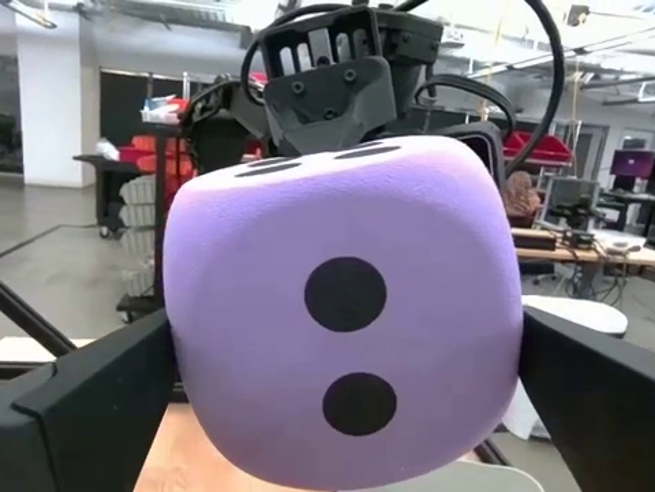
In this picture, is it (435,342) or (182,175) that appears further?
(182,175)

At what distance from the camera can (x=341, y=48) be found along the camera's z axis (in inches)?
8.79

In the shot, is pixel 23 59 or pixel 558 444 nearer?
pixel 558 444

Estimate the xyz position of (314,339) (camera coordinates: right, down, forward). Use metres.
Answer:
(-0.003, 0.019, 0.090)

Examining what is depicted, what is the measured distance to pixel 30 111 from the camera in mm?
4819

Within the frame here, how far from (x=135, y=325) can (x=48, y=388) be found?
2.8cm

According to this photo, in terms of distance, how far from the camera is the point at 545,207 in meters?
3.508

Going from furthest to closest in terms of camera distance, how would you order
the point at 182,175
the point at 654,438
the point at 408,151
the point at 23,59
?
the point at 23,59 → the point at 182,175 → the point at 408,151 → the point at 654,438

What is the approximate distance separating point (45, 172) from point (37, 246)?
1733 mm

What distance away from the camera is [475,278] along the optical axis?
9.1 centimetres

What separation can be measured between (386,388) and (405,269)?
26 mm

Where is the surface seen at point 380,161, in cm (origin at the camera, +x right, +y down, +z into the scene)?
(1.0, -1.6, 8.7)

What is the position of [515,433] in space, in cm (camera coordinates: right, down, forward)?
(85.8, 86.2, 206.5)

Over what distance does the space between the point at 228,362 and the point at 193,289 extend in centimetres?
1.7

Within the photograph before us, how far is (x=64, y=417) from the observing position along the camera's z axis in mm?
61

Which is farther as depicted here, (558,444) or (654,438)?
(558,444)

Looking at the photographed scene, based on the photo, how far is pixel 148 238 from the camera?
260.2 centimetres

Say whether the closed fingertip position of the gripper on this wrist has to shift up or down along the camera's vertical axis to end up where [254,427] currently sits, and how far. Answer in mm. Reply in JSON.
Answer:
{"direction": "down", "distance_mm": 20}

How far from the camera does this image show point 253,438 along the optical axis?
3.75 inches

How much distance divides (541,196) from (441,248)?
394.3 cm

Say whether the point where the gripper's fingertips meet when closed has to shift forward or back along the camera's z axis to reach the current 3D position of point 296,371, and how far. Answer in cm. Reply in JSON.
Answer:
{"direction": "back", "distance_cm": 1.8}

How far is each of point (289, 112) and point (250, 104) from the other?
0.255 m

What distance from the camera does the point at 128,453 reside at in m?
0.079

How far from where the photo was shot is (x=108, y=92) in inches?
159.99

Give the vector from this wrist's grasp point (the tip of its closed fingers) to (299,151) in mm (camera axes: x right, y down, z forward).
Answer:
(-15, -56, 59)

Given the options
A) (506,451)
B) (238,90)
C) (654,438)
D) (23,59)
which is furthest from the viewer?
(23,59)

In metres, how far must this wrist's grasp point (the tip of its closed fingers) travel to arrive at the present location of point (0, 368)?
0.706
